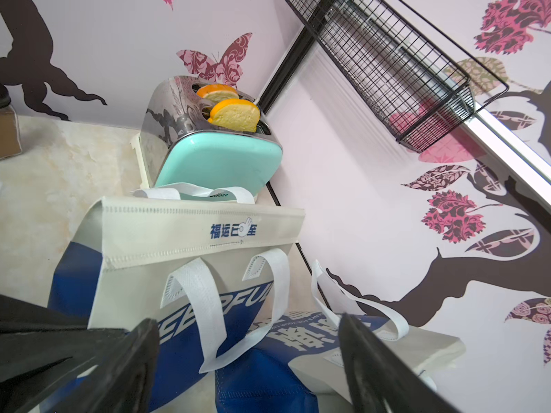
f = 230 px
Q: what depth is pixel <279, 189> at
Report lengths in inches.
A: The estimated depth of pixel <279, 189> from the camera is 28.1 inches.
Q: what depth is pixel <432, 274> at
Report lengths in inches.
A: The estimated depth of pixel <432, 274> from the camera is 18.9 inches.
Q: what depth is pixel <364, 296> at
Report lengths in inches.
A: The estimated depth of pixel <364, 296> from the camera is 22.2 inches.
Q: what depth is pixel <127, 345> at
Report lengths in inches.
A: The estimated depth of pixel <127, 345> from the camera is 2.9 inches.
Q: what depth is pixel <185, 40> at
Report lengths in inches.
A: The estimated depth of pixel <185, 40> from the camera is 17.8 inches.
Q: what depth is pixel <508, 127> at
Report lengths in inches.
A: The estimated depth of pixel <508, 127> from the camera is 15.5 inches.
Q: Estimate the true distance between pixel <364, 296> and pixel <440, 318>. Report lengths in inches.
A: The distance separating pixel <364, 296> and pixel <440, 318> is roughly 5.3 inches.
